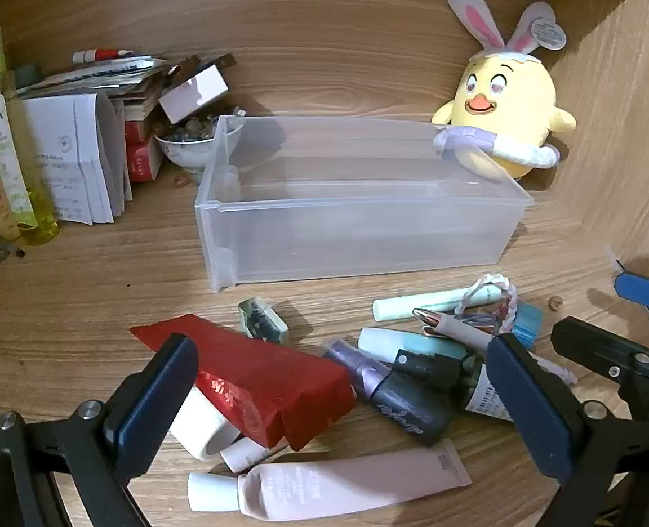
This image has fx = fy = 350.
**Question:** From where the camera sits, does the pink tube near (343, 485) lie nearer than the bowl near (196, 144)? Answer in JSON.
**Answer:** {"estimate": true}

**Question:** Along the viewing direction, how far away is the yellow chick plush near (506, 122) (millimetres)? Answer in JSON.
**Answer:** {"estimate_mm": 340}

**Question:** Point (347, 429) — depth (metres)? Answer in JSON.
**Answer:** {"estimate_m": 0.181}

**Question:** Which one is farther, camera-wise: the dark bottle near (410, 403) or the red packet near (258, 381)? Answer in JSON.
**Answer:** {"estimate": "dark bottle"}

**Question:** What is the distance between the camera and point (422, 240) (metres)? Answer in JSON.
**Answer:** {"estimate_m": 0.254}

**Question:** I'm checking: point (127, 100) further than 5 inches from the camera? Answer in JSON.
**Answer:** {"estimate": true}

